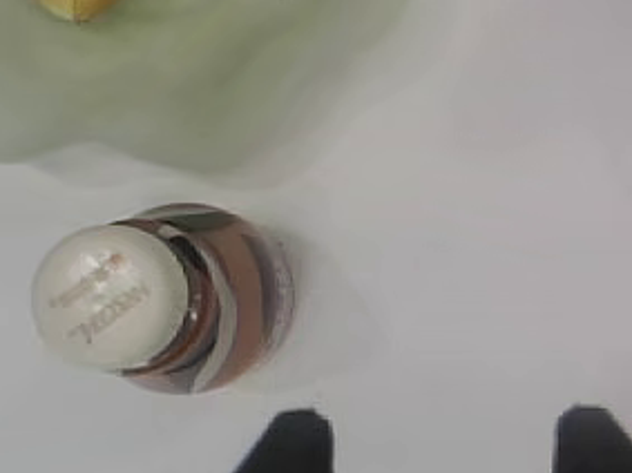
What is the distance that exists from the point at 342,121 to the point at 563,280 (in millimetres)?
101

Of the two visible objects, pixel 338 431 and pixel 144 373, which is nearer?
pixel 144 373

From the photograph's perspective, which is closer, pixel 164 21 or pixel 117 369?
pixel 117 369

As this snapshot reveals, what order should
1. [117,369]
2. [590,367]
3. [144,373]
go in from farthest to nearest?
[590,367], [144,373], [117,369]

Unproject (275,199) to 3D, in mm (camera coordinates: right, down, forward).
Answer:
(-15, -14, 410)

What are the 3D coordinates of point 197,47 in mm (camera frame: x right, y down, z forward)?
(-43, -70, 410)

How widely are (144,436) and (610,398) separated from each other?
0.170 metres

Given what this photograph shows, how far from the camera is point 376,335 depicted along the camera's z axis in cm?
40.4

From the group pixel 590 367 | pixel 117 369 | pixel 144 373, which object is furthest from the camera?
pixel 590 367

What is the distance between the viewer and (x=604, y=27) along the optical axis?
15.96 inches

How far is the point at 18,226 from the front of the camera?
1.368ft

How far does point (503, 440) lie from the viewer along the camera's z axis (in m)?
0.398

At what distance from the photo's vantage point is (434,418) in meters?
0.401

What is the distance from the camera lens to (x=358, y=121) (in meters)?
0.410

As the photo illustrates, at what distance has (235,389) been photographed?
0.407m

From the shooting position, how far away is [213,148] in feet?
1.341

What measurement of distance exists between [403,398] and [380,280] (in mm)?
44

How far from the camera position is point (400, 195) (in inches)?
16.02

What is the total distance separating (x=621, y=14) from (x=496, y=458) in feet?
0.566

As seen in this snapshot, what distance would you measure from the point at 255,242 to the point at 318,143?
86 mm

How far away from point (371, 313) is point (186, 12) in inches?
5.18

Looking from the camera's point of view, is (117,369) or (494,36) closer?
(117,369)

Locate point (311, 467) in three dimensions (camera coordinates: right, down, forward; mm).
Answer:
(0, 22, 105)
